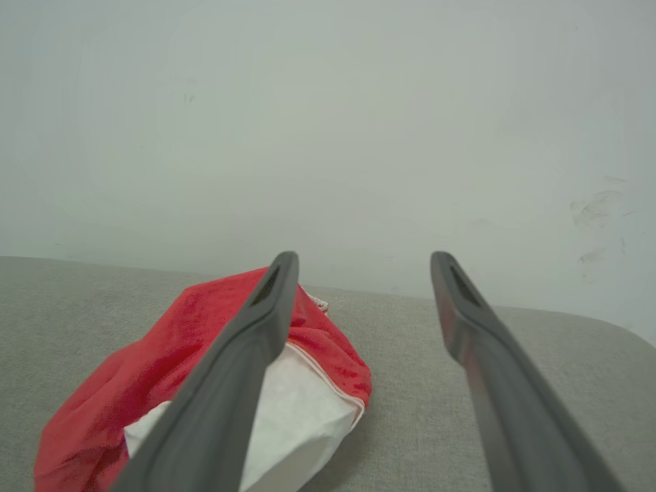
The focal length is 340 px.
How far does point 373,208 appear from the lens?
620 mm

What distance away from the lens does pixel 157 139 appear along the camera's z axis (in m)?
0.663

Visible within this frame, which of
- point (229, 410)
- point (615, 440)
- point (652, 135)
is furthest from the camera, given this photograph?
point (652, 135)

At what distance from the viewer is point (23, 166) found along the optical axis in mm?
750

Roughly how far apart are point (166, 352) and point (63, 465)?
75mm

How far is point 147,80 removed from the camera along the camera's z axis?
626 millimetres

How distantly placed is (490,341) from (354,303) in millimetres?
372

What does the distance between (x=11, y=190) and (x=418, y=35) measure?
924 millimetres

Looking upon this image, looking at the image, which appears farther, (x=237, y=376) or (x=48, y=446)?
(x=48, y=446)

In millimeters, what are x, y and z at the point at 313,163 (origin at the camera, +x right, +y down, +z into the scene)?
(-26, -152, 615)

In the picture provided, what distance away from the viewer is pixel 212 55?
586 mm

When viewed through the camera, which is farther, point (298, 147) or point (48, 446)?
point (298, 147)

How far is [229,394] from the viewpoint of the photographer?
0.068 meters

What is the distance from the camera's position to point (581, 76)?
1.553 feet

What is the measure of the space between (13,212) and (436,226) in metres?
0.954

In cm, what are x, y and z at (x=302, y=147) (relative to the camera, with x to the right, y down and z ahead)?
(-4.6, -18.0, 60.8)

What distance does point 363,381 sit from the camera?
244 millimetres

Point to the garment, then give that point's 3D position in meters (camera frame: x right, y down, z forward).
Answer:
(163, 357), at (-0.107, 0.073, 0.227)
